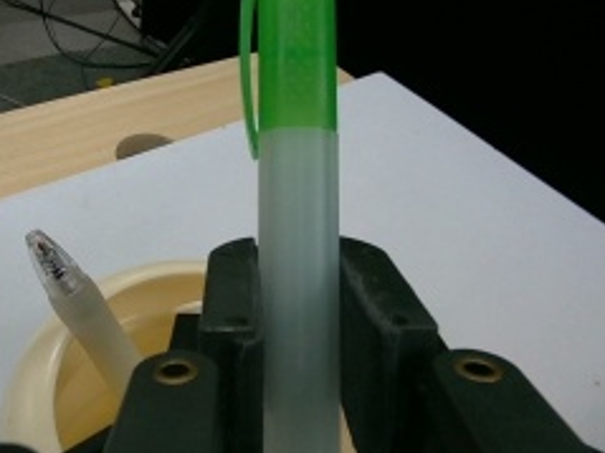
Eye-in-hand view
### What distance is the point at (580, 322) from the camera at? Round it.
It's about 35 cm away.

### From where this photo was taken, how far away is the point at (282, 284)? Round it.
I'd say 9 cm.

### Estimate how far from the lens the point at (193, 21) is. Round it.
I'd say 130 cm.

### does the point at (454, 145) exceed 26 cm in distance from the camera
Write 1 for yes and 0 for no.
1

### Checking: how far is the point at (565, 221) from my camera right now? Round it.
The camera is 43 cm from the point at (565, 221).

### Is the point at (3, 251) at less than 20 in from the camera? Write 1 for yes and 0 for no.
1

